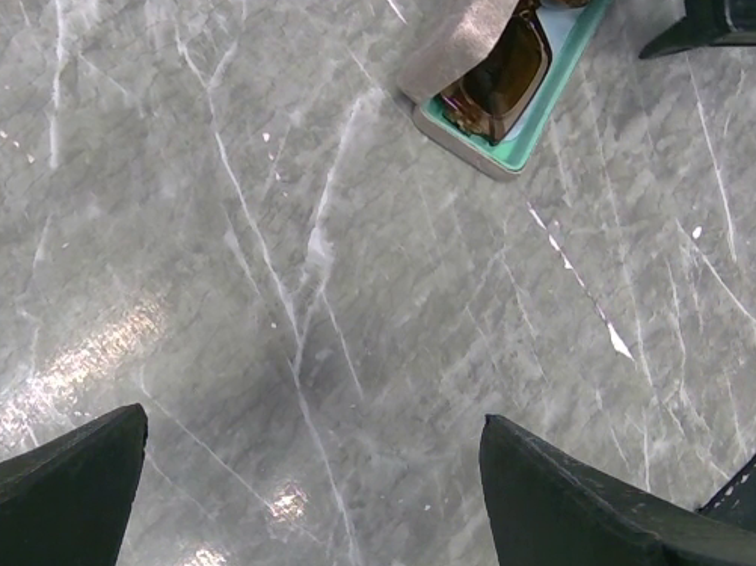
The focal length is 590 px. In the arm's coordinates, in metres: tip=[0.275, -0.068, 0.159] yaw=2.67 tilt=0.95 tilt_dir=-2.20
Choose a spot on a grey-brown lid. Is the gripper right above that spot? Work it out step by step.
Grey-brown lid: pixel (476, 18)
Spot straight below the gripper: (262, 405)
Gap right in the image: about 0.076 m
Gap up in the image: about 0.158 m
Image right, in the arm's axes = (cos(yaw), sin(yaw)) = (cos(2.67), sin(2.67)) = (-0.891, 0.454)
Image up, in the arm's axes = (-sin(yaw), cos(yaw)) = (-0.454, -0.891)
Move = gap right * image right + gap up * image up = 0.076 * (-0.891, 0.454) + 0.158 * (-0.454, -0.891) = (-0.139, -0.106) m
Target = tip + move = (0.275, -0.068) + (-0.139, -0.106) = (0.136, -0.174) m
Distance to move = sqrt((-0.139)^2 + (-0.106)^2) = 0.175 m
Lined up (within 0.02 m)? 0.175 >= 0.02, so no
